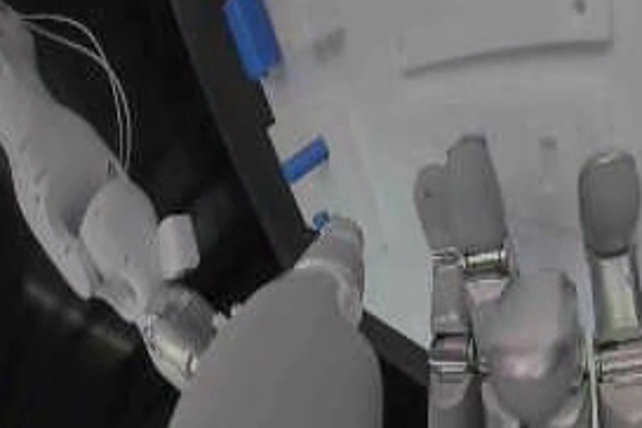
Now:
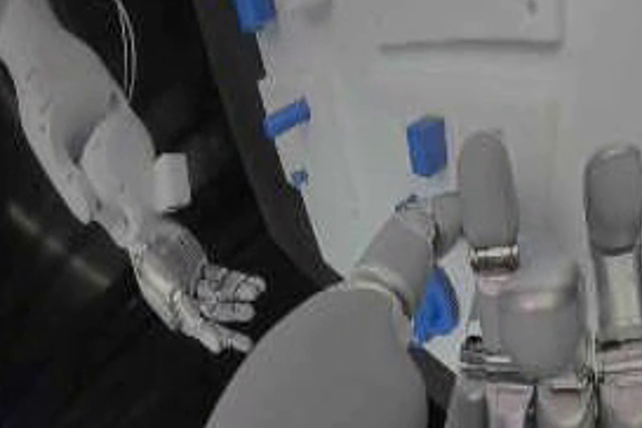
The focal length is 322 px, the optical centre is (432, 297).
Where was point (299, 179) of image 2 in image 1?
[321, 223]
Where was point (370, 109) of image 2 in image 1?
[396, 139]
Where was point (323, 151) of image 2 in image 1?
[345, 190]
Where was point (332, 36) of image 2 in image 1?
[347, 68]
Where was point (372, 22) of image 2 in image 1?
[393, 46]
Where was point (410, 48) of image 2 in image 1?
[439, 67]
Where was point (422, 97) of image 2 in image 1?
[456, 118]
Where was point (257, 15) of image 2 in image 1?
[262, 60]
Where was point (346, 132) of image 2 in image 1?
[370, 167]
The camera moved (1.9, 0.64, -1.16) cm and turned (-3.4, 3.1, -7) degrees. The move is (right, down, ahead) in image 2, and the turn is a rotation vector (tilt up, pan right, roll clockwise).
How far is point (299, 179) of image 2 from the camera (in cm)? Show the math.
In image 1: (321, 223)
Lens distortion: too large to triangulate
Estimated depth ~ 30.1 cm
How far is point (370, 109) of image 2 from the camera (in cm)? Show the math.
In image 1: (396, 139)
Lens distortion: too large to triangulate
Estimated depth ~ 20.0 cm
